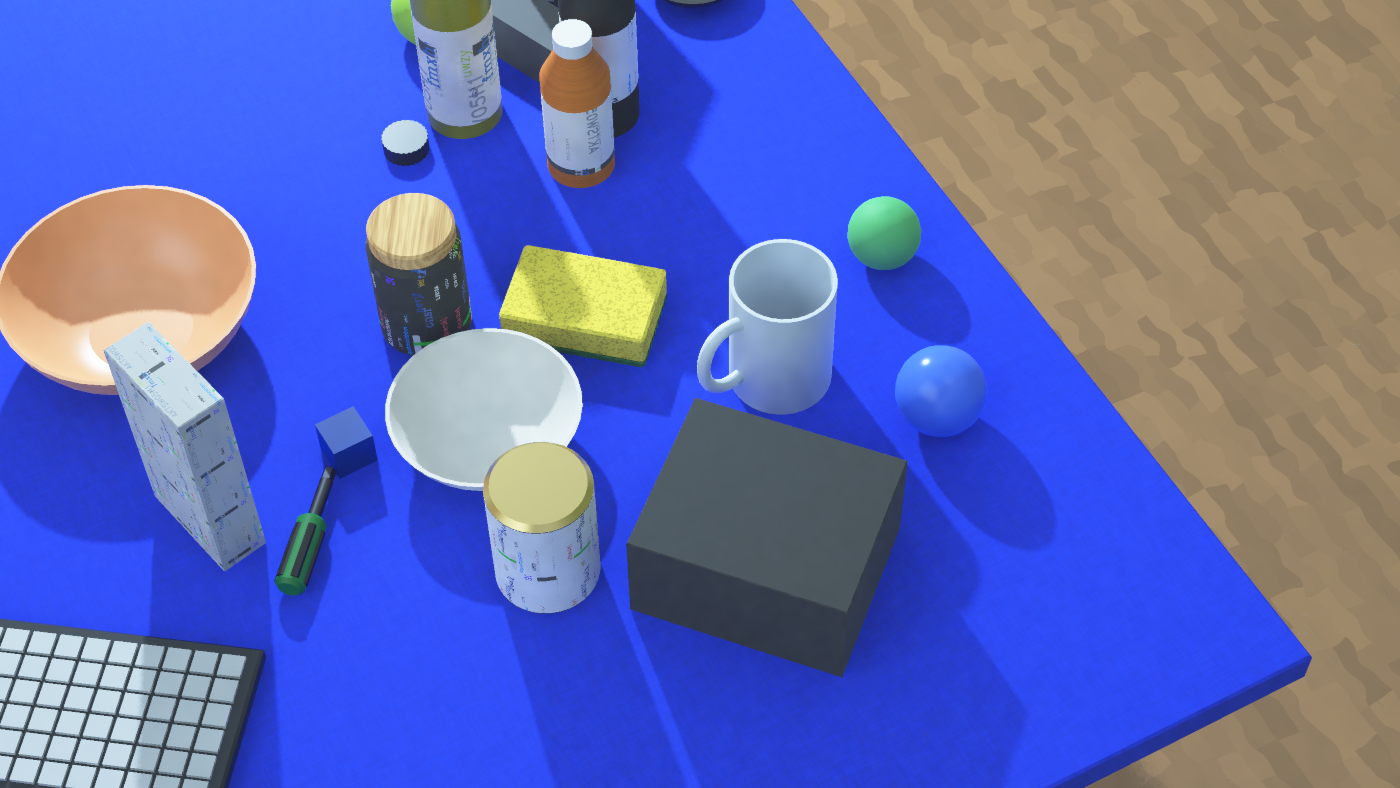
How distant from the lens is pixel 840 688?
154.7cm

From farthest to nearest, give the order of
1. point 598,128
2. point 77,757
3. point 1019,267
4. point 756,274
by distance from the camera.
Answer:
point 1019,267
point 598,128
point 756,274
point 77,757

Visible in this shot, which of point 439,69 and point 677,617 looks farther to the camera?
point 439,69

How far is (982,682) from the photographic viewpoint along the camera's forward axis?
1.55 meters

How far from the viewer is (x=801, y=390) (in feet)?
5.47

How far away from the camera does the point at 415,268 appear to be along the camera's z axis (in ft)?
5.37

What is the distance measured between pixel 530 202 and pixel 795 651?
467 mm

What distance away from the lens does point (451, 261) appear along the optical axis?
1649 millimetres

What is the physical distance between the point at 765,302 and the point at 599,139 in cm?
20.4

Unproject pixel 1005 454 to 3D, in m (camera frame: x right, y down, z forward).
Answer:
(0.223, 0.044, 1.663)

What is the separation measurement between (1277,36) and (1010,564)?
175.4 centimetres

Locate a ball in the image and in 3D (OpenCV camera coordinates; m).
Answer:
(884, 233), at (0.140, -0.122, 1.725)

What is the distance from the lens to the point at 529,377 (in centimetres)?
168.6

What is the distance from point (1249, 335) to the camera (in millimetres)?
2831

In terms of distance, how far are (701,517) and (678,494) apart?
0.02 m

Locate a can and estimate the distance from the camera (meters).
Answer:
(543,526), 1.498 meters

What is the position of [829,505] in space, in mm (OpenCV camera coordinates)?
(87, 75, 1535)

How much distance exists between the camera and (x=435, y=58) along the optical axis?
178.5 cm

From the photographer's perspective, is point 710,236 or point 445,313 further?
point 710,236
